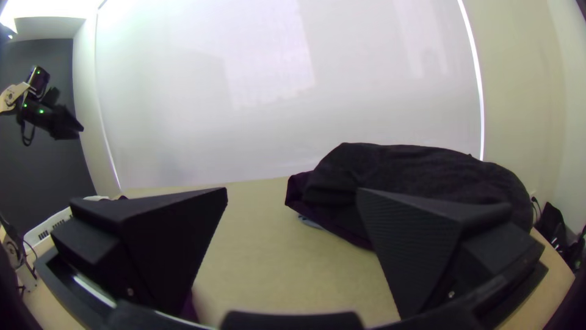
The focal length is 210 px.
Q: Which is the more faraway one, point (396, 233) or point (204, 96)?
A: Point (204, 96)
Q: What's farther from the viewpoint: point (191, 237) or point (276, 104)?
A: Point (276, 104)
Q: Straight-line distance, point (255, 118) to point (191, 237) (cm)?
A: 64.1 cm
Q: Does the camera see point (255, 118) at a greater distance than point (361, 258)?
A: Yes
